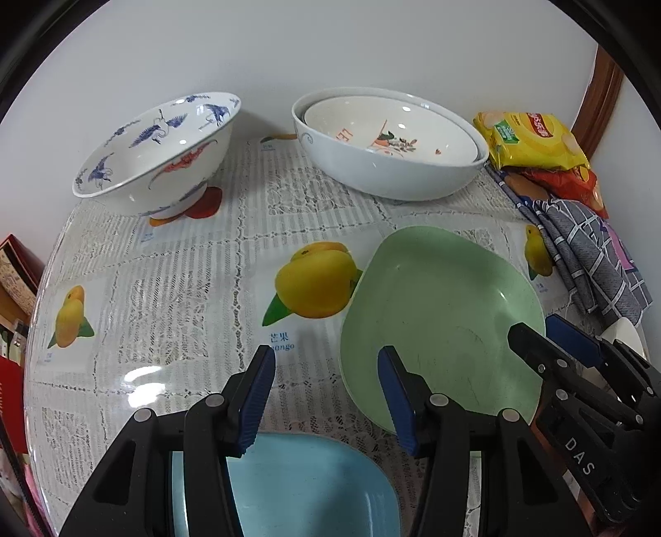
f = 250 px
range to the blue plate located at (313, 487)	10.3cm
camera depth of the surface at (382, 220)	21.0cm
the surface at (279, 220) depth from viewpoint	20.7cm
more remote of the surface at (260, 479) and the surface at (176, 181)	The surface at (176, 181)
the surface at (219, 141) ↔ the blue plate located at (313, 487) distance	24.1cm
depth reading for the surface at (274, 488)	10.4cm
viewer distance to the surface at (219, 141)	16.4cm
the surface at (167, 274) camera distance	17.7cm
